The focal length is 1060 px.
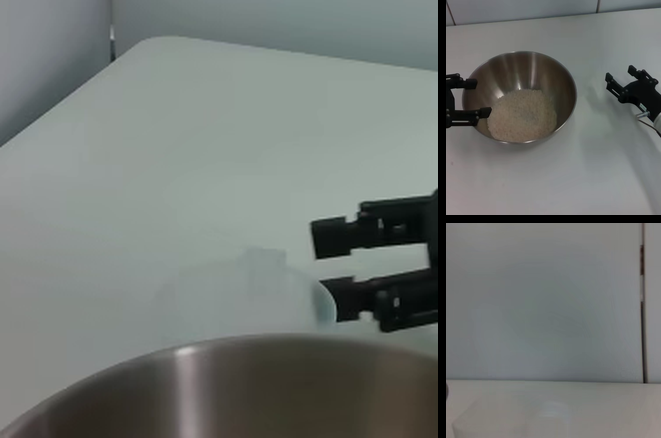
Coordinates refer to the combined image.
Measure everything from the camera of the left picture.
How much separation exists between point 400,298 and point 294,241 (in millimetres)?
148

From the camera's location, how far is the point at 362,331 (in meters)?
0.53

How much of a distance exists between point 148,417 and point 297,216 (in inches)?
11.23

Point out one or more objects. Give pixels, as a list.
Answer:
- clear grain cup (239, 291)

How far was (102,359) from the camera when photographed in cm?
50.3

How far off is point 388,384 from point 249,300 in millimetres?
191

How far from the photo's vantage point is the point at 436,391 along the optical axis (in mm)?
355

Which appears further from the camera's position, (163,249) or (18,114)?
(18,114)

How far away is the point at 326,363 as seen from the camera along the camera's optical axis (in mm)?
364

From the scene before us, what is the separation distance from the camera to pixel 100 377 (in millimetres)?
345

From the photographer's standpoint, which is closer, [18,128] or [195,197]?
[195,197]

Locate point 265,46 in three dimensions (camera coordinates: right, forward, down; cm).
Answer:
(4.0, 90.7, -14.8)

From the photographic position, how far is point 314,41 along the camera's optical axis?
88.8 cm

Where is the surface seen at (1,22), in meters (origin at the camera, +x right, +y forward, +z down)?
(-0.149, 0.729, -0.135)

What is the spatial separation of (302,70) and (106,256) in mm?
301

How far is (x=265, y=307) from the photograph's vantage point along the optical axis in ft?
1.78

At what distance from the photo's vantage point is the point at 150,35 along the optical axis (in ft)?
3.09

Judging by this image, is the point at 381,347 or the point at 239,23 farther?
the point at 239,23
